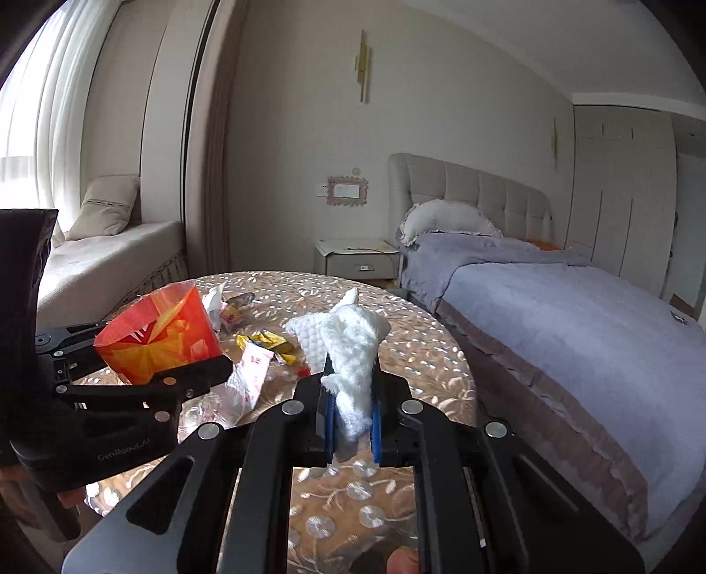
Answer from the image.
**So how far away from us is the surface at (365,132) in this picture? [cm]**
Approximately 159 cm

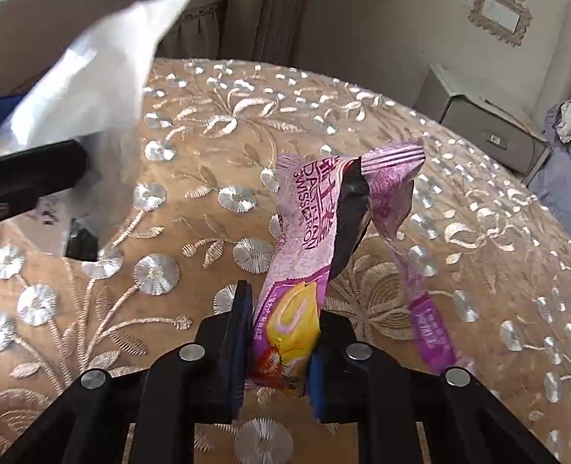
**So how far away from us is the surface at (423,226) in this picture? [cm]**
Approximately 23 cm

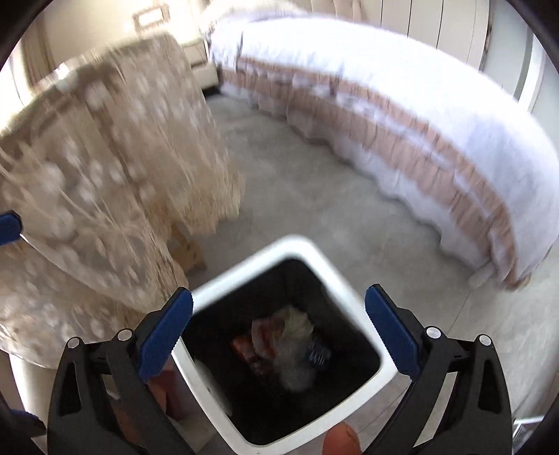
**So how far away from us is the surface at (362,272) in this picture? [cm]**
Approximately 53 cm

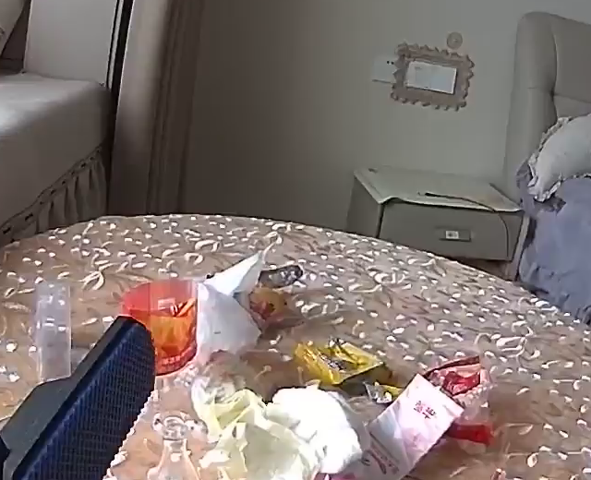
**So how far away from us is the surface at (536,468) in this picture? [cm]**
Approximately 40 cm

